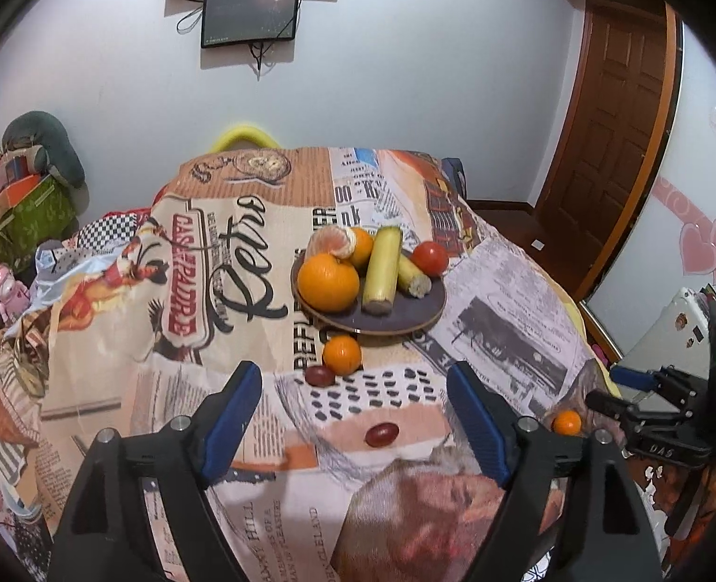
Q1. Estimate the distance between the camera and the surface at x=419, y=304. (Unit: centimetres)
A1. 35.0 cm

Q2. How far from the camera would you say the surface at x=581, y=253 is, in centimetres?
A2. 160.5 cm

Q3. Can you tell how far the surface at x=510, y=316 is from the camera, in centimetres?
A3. 36.0 cm

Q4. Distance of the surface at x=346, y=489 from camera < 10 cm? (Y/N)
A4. N

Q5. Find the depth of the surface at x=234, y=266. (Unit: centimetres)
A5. 35.5 cm

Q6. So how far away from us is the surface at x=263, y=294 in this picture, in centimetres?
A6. 33.3 cm

